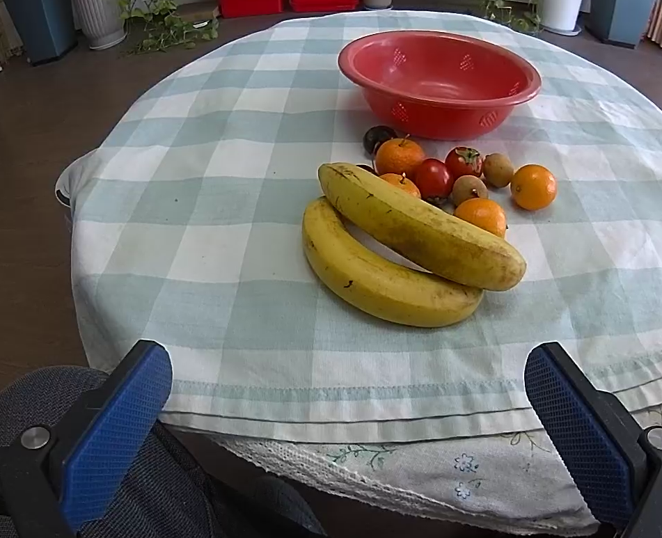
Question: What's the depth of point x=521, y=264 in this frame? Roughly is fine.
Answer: 10 inches or so.

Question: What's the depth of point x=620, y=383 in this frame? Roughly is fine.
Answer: 8 inches or so.

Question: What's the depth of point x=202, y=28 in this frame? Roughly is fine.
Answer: 72 inches or so.

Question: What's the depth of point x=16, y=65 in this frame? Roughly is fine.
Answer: 80 inches or so.

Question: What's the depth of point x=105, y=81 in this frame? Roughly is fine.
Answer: 65 inches or so.

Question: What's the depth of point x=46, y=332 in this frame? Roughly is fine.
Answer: 34 inches or so.

